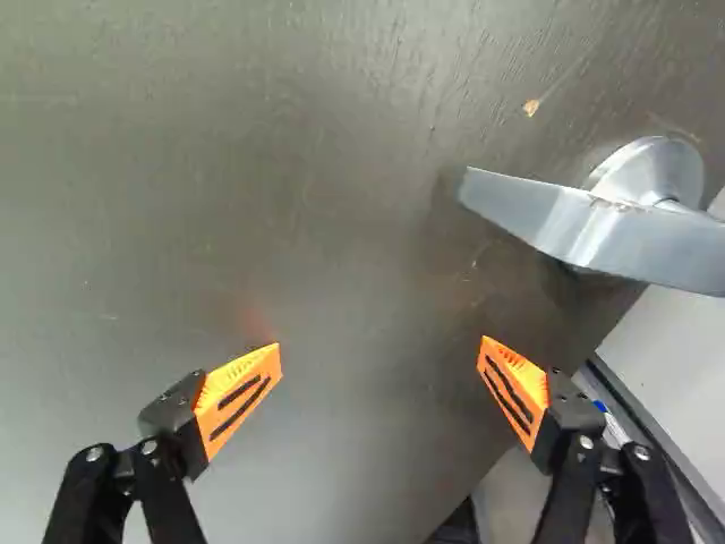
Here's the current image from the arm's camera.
the spot at x=659, y=331 further from lens than the spot at x=605, y=370
Answer:
no
the spot at x=627, y=419 further from lens than the spot at x=218, y=380
Answer:
yes
the spot at x=619, y=384 further from lens than the spot at x=188, y=458
Answer:
yes
Depth estimate for the spot at x=100, y=527, please. I need it in centimeters.
Answer:
7.6 cm
Estimate the true distance between the spot at x=605, y=370 and the spot at x=218, y=380. I need it in centimeters.
Answer:
70.7 cm
